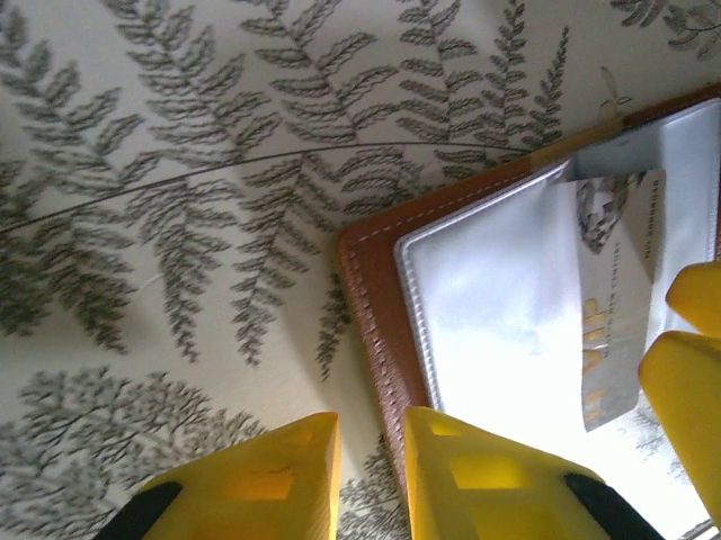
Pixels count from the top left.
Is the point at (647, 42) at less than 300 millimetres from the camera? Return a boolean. True
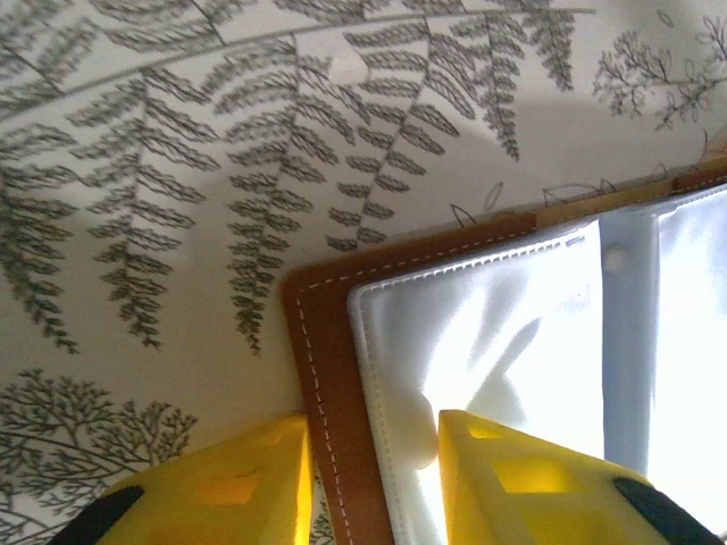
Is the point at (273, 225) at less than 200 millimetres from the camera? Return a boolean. True
